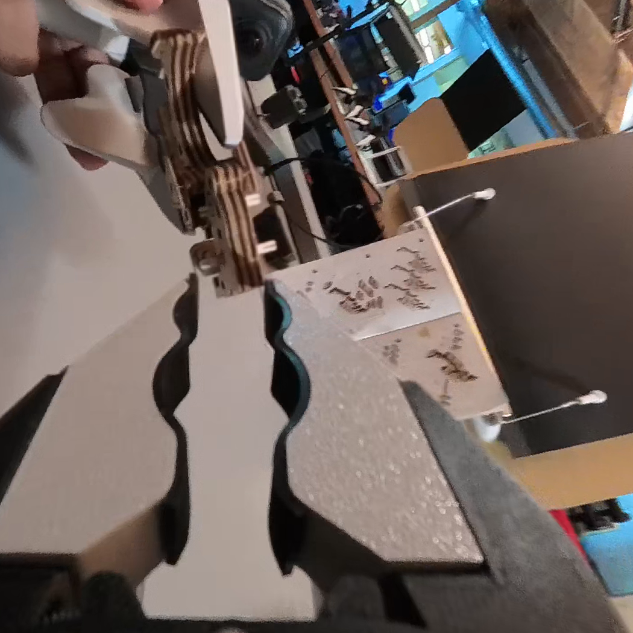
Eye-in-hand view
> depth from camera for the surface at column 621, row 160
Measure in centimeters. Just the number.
56.1
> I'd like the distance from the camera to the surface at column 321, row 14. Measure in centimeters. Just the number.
248.0
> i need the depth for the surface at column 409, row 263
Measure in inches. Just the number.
18.4
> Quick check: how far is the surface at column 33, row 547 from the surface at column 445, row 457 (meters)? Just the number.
0.062
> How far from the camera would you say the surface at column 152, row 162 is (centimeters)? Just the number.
19.2
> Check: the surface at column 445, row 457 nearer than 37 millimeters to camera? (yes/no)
no
